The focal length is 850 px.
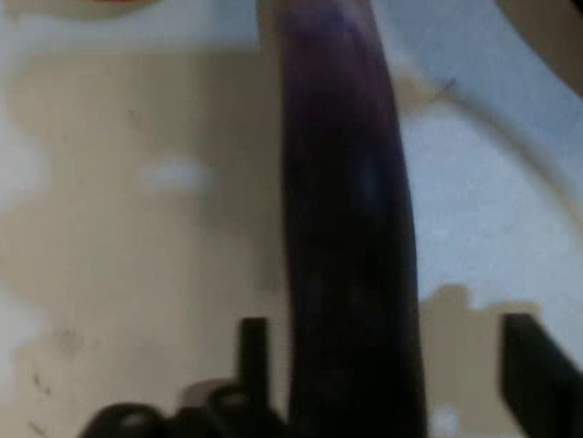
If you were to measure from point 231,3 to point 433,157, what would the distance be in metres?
0.07

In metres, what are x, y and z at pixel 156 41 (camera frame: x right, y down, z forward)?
(-0.037, -0.048, 0.229)

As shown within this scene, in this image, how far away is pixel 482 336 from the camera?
23.5 cm

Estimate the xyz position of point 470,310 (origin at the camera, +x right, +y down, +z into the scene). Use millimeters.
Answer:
(48, 25, 235)

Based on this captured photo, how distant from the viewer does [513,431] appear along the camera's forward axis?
23.7 centimetres

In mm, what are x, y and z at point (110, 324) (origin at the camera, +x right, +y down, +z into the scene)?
(-50, 29, 233)

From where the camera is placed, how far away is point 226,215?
232 mm

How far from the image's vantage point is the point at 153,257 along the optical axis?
0.761ft

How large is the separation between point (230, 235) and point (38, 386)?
6.8cm

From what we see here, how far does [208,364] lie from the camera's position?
23.4 centimetres

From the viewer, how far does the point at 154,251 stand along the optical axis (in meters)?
0.23

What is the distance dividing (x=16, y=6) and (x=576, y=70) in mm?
152

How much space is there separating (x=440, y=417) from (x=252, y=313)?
0.191 feet

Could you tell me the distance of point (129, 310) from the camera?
23.2 centimetres

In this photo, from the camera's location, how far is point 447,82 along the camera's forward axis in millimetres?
231

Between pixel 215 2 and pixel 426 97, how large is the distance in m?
0.06

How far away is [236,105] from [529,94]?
0.08 metres

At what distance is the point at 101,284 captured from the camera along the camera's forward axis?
9.13 inches
